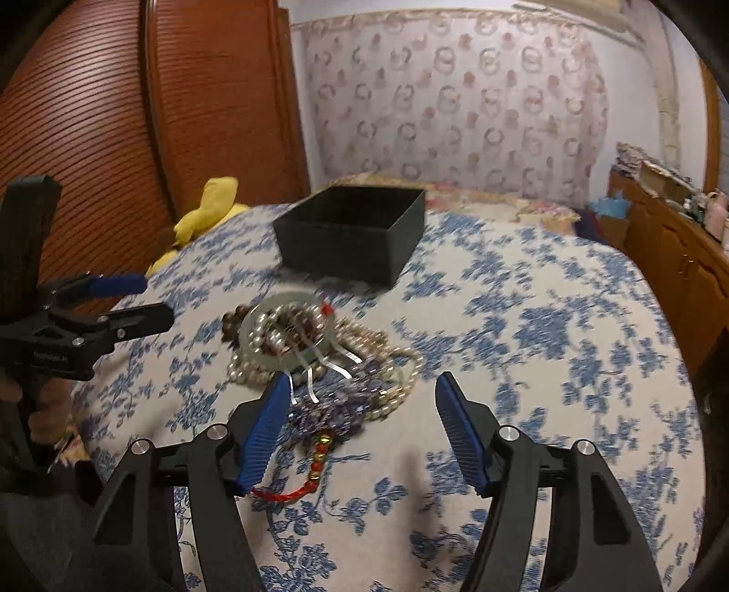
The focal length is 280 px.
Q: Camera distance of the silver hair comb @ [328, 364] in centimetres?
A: 18.7 centimeters
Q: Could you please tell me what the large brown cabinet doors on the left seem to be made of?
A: The cabinet doors appear to be made of wood with a reddish-brown finish.
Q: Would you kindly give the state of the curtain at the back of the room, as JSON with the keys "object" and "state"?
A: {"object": "curtain", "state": "drawn closed"}
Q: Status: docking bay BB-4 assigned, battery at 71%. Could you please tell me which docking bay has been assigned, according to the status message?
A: The assigned docking bay is BB-4.
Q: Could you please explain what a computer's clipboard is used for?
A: The clipboard temporarily holds text, images or files that have been copied or cut so they can be pasted elsewhere.
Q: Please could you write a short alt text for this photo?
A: A gripper's view of a pile of beaded jewellery and a black box on a table with a blue floral cloth.
